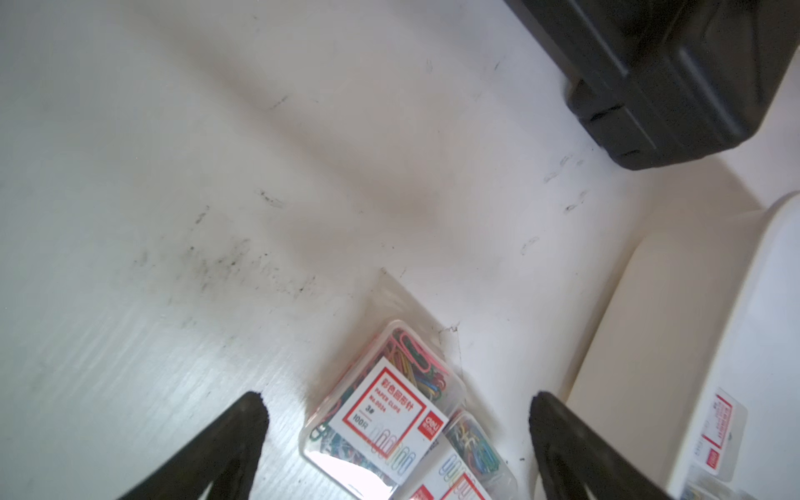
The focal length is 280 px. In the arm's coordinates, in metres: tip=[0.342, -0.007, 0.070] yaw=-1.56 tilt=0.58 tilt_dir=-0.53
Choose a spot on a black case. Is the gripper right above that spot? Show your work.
Black case: at (693, 64)
Spot straight below the gripper: (376, 370)
Gap right in the picture ≈ 0.137 m
Gap up in the picture ≈ 0.130 m
Picture right, in the arm's axes = (cos(yaw), sin(yaw)) = (cos(-1.56), sin(-1.56)) = (0.011, -1.000)
Picture up, in the arm's axes = (-sin(yaw), cos(yaw)) = (1.000, 0.011)
Move = gap right * picture right + gap up * picture up = 0.137 * (0.011, -1.000) + 0.130 * (1.000, 0.011) = (0.132, -0.136) m
New position = tip + move = (0.342, -0.007) + (0.132, -0.136) = (0.474, -0.143) m
Length of the move = sqrt(0.132^2 + (-0.136)^2) = 0.190 m
Lined up (within 0.02 m)? 0.190 >= 0.02, so no
